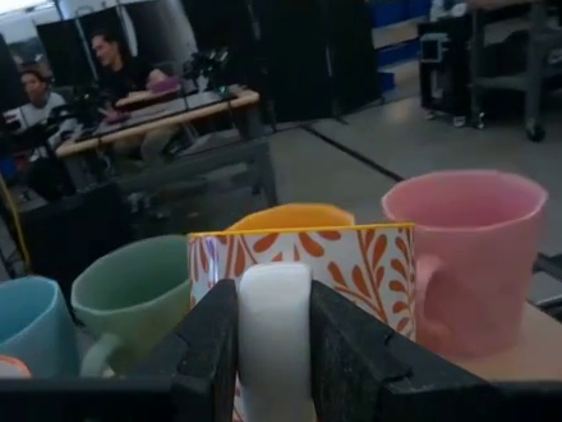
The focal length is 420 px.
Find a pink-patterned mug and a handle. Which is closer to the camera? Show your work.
Pink-patterned mug: at (474, 210), depth ≈ 27.4 cm
Handle: at (96, 358), depth ≈ 22.2 cm
Depths: 22.2 < 27.4
Closer to the camera: handle
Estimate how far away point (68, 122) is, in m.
2.846
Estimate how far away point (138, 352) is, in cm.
23.8
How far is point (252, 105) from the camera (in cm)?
259.8
